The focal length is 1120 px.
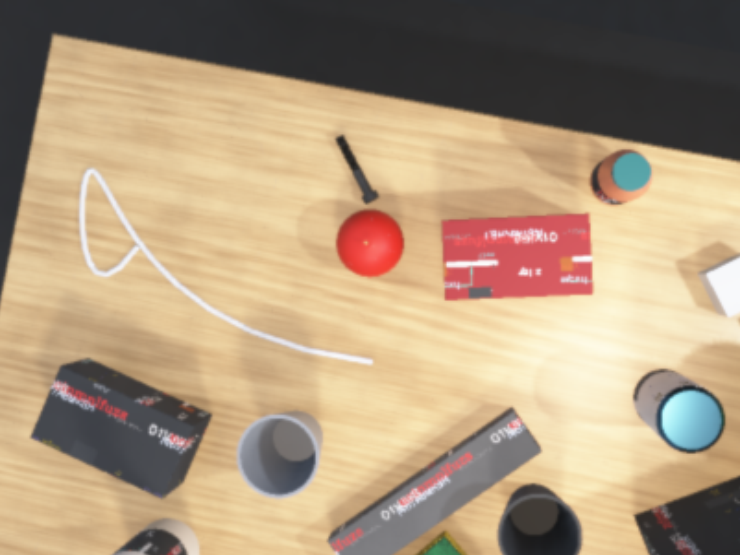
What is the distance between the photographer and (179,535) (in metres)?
1.01

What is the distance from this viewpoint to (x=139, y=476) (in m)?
0.97

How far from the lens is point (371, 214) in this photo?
97.9cm

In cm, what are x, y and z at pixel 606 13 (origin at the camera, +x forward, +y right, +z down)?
(151.4, 32.2, -36.0)

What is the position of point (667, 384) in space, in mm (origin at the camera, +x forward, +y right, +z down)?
(906, 240, 86)

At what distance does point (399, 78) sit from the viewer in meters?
1.64

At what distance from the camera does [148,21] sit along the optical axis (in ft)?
5.48

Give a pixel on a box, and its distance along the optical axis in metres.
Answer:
[434,493], 0.989 metres

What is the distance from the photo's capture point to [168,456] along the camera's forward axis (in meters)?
0.97

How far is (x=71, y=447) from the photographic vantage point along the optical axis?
3.215ft

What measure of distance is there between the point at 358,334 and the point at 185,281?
0.555 ft

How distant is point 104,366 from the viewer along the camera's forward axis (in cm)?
104.5
